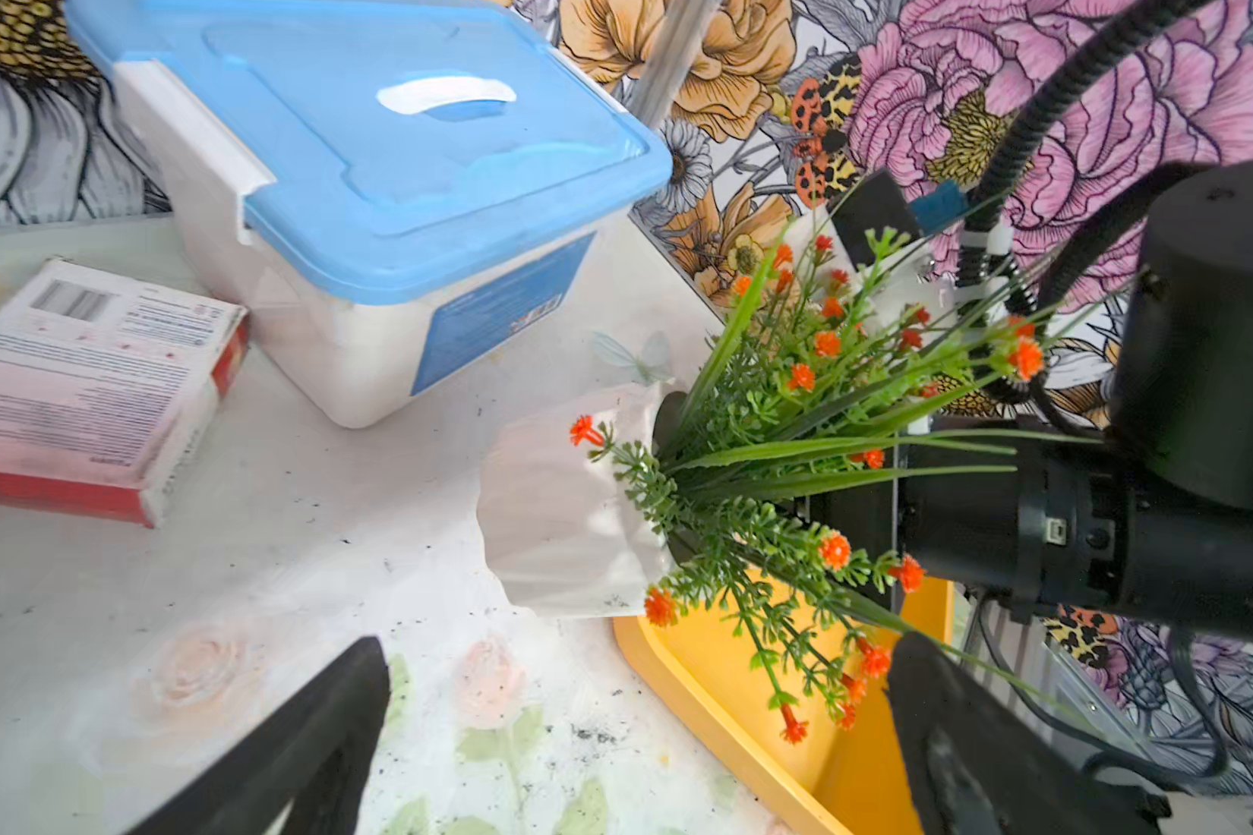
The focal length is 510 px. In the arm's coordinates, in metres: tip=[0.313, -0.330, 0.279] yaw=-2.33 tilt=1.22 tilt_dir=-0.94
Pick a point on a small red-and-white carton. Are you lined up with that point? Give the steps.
Small red-and-white carton: at (77, 400)
Where the gripper would land if lowered straight down: (428, 789)
Offset right in the image ≈ -0.227 m
Offset up in the image ≈ 0.148 m
Image right, in the arm's axes = (cos(yaw), sin(yaw)) = (cos(-2.33), sin(-2.33)) = (-0.688, -0.725)
Image up, in the arm's axes = (-sin(yaw), cos(yaw)) = (0.725, -0.688)
Move = offset right · image right + offset up · image up = -0.227 · (-0.688, -0.725) + 0.148 · (0.725, -0.688) = (0.263, 0.063) m
Goal = tip + move = (0.313, -0.330) + (0.263, 0.063) = (0.576, -0.267) m
Length of the move = √(0.263² + 0.063²) = 0.270 m
Lined up (within 0.02 m)? 0.270 ≥ 0.02, so no
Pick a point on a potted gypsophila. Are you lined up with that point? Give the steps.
Potted gypsophila: at (664, 517)
Where the gripper would land if lowered straight down: (428, 789)
Offset right in the image ≈ 0.027 m
Offset up in the image ≈ 0.053 m
Image right, in the arm's axes = (cos(yaw), sin(yaw)) = (cos(-2.33), sin(-2.33)) = (-0.688, -0.725)
Image up, in the arm's axes = (-sin(yaw), cos(yaw)) = (0.725, -0.688)
Move = offset right · image right + offset up · image up = 0.027 · (-0.688, -0.725) + 0.053 · (0.725, -0.688) = (0.020, -0.056) m
Goal = tip + move = (0.313, -0.330) + (0.020, -0.056) = (0.333, -0.386) m
Length of the move = √(0.020² + (-0.056)²) = 0.059 m
Lined up (within 0.02 m)? 0.059 ≥ 0.02, so no
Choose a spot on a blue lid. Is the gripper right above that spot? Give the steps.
Blue lid: at (441, 147)
Where the gripper would land if lowered straight down: (428, 789)
Offset right in the image ≈ -0.093 m (measured in the arm's xy plane; from this camera angle, the point appears right of the landing spot)
Offset up in the image ≈ 0.285 m
Image right, in the arm's axes = (cos(yaw), sin(yaw)) = (cos(-2.33), sin(-2.33)) = (-0.688, -0.725)
Image up, in the arm's axes = (-sin(yaw), cos(yaw)) = (0.725, -0.688)
Move = offset right · image right + offset up · image up = -0.093 · (-0.688, -0.725) + 0.285 · (0.725, -0.688) = (0.271, -0.129) m
Goal = tip + move = (0.313, -0.330) + (0.271, -0.129) = (0.584, -0.459) m
Length of the move = √(0.271² + (-0.129)²) = 0.300 m
Lined up (within 0.02 m)? 0.300 ≥ 0.02, so no
